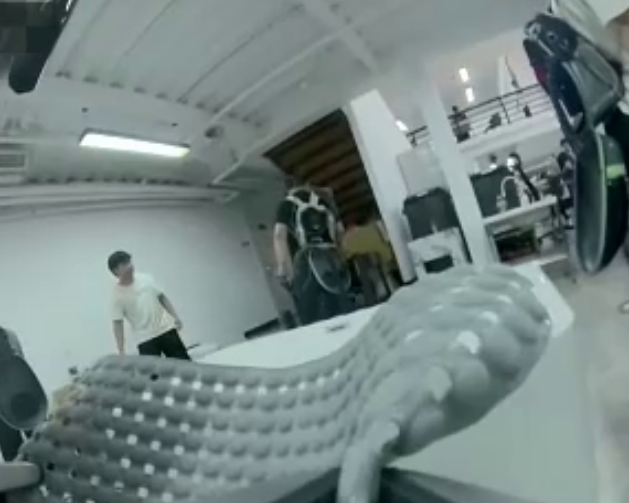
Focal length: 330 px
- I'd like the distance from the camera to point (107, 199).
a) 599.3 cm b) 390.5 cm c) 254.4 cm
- b
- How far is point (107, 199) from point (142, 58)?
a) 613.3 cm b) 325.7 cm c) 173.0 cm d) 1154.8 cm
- c
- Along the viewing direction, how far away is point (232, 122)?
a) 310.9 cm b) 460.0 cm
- b
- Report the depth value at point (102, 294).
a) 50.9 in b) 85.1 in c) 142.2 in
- c
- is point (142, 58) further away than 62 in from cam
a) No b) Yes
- b
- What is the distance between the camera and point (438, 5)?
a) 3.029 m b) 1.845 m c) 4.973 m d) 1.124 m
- a
